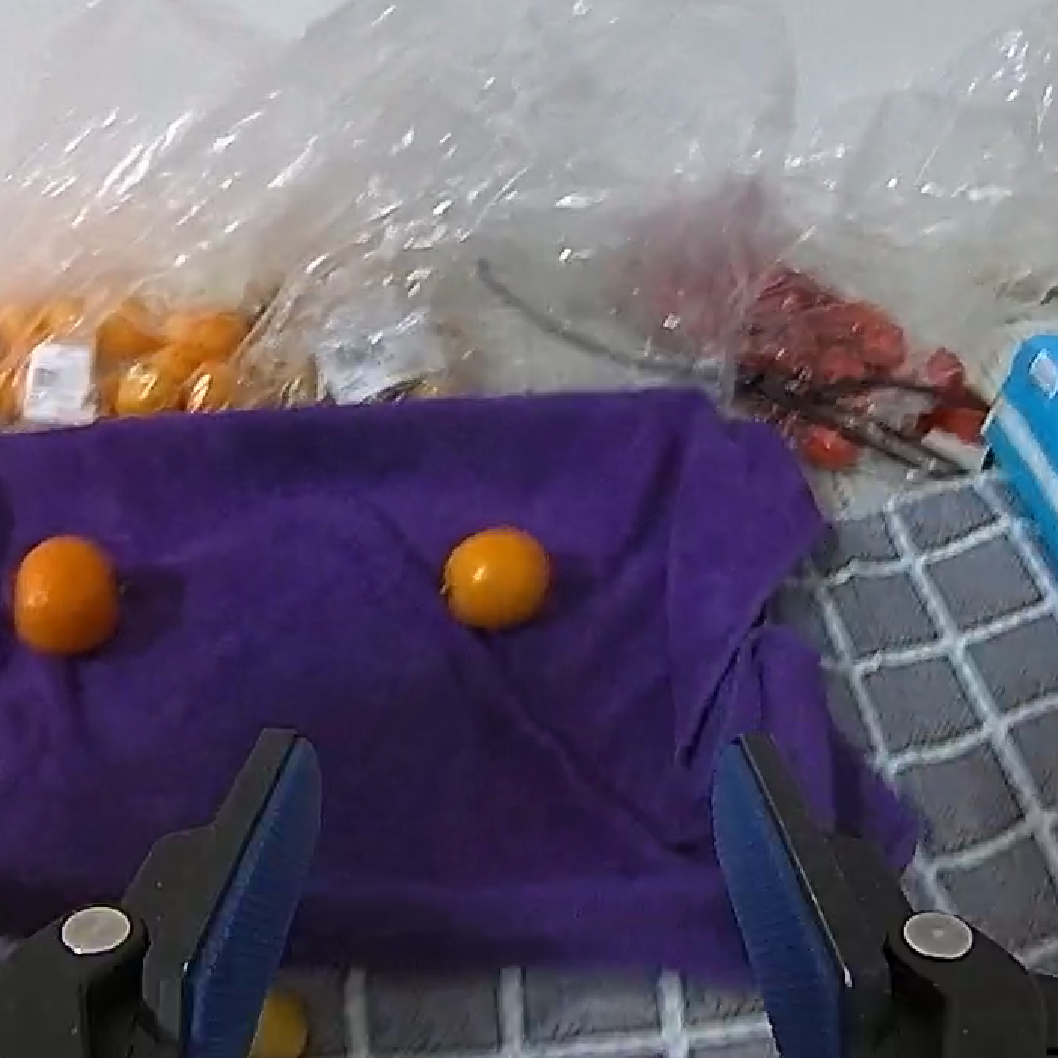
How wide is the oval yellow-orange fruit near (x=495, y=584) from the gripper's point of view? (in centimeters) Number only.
3.5
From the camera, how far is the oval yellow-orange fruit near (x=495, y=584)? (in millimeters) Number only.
302
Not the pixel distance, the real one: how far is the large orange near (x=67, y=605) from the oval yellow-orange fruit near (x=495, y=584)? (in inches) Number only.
5.9
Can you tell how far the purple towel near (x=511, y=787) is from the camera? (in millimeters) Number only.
271
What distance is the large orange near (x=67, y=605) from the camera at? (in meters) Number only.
0.297
